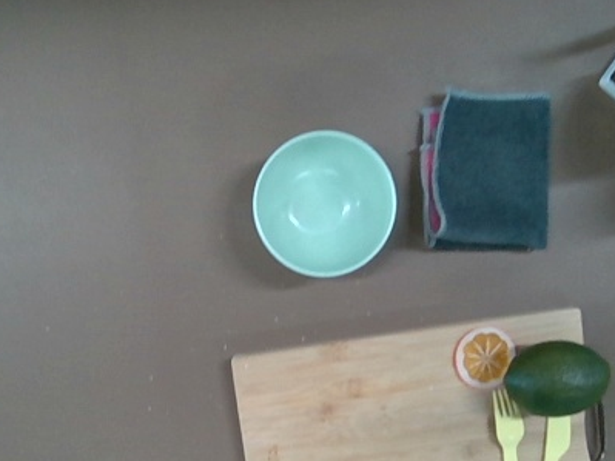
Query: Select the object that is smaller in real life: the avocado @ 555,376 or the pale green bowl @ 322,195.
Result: the avocado
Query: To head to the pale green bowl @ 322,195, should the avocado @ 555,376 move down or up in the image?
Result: up
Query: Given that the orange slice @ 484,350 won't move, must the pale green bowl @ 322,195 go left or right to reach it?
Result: right
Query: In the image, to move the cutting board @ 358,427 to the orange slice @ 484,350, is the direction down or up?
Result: up
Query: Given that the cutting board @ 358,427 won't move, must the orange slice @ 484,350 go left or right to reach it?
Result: left
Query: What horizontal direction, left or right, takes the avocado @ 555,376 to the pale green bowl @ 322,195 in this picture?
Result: left
